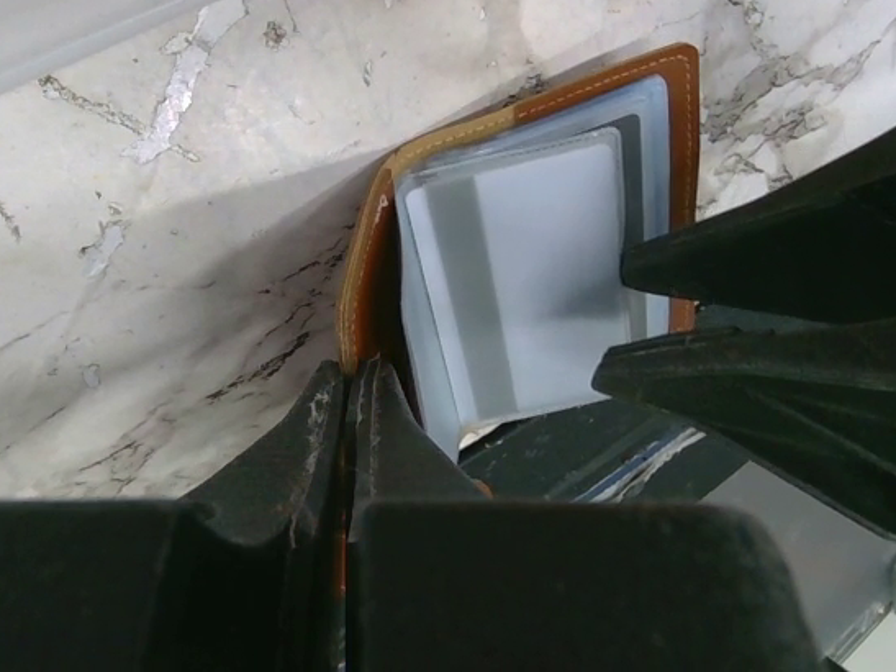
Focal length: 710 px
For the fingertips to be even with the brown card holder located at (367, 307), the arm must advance 2.4cm.
